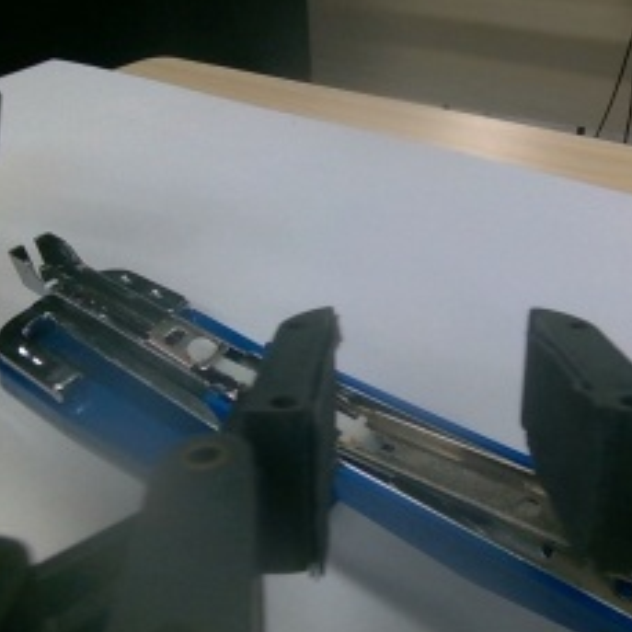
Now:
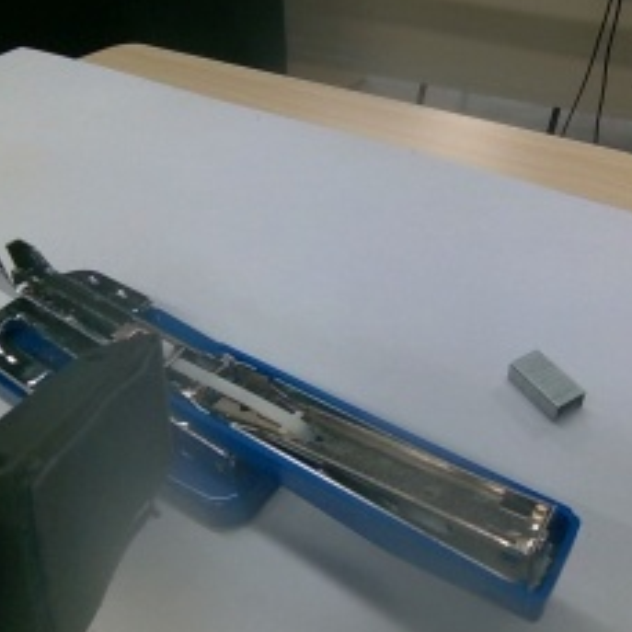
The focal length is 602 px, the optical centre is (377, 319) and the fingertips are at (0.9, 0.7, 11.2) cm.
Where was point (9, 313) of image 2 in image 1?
[36, 312]
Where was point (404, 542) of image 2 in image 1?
[498, 570]
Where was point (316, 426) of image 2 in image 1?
[383, 433]
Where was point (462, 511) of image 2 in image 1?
[567, 533]
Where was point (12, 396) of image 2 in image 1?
[34, 400]
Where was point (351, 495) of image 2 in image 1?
[435, 514]
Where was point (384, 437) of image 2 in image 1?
[468, 446]
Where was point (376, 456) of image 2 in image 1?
[457, 468]
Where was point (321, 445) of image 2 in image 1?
[391, 455]
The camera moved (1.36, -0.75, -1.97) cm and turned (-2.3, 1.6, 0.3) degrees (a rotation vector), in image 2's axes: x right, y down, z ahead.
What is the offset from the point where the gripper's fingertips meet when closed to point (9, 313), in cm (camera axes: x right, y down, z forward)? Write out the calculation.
Match in image 1: (36, 312)
Lens distortion: small
Corrected for the turn = (36, 312) rotated by (2.3, -1.6, -0.3) degrees = (13, 289)
Disparity in y = 289 − 313 = -24 px
Pixels from centre = 289 − 319 = -30 px
Depth = (focal length × move down − pixels from centre × move ahead) ÷ disparity = (602 × (-0.75) − (-30) × (-1.97)) ÷ (-24) = (-451.5 − 59.1) ÷ (-24) = -510.6 ÷ (-24) = 21.3 cm
Right of the camera = (x − centre x) × depth ÷ focal length = (9 − 377) × 21.3 ÷ 602 = -13.0 cm
Down from the camera = (y − centre y) × depth ÷ focal length = (313 − 319) × 21.3 ÷ 602 = -0.2 cm
Offset = (right, down, depth) − fingertips = (-13.0, -0.2, 21.3) − (0.9, 0.7, 11.2) = (-13.9, -0.9, 10.1) cm
Between the fingers? no
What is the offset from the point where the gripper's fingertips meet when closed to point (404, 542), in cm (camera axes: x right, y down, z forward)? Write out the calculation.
Match in image 1: (498, 570)
Lens distortion: small
Corrected for the turn = (498, 570) rotated by (2.3, -1.6, -0.3) degrees = (480, 540)
Disparity in x = 480 − 404 = 76 px
Pixels from centre = 480 − 377 = 103 px
Depth = (focal length × move right − pixels from centre × move ahead) ÷ disparity = (602 × 1.36 − 103 × (-1.97)) ÷ 76 = (818.72 − (-202.91)) ÷ 76 = 1021.63 ÷ 76 = 13.4 cm
Right of the camera = (x − centre x) × depth ÷ focal length = (404 − 377) × 13.4 ÷ 602 = 0.6 cm
Down from the camera = (y − centre y) × depth ÷ focal length = (542 − 319) × 13.4 ÷ 602 = 5.0 cm
Offset = (right, down, depth) − fingertips = (0.6, 5.0, 13.4) − (0.9, 0.7, 11.2) = (-0.3, 4.3, 2.2) cm
Between the fingers? no
